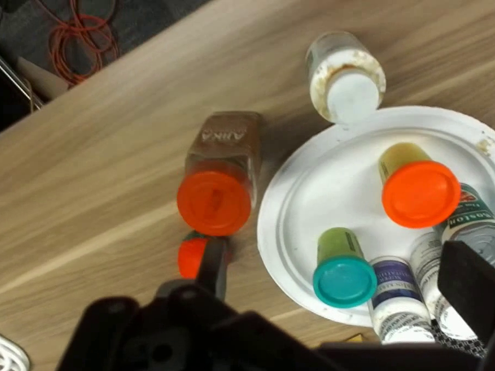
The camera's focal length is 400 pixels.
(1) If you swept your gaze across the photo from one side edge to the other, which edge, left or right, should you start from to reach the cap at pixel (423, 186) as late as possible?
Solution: left
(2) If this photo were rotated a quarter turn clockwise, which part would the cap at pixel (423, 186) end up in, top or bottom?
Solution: bottom
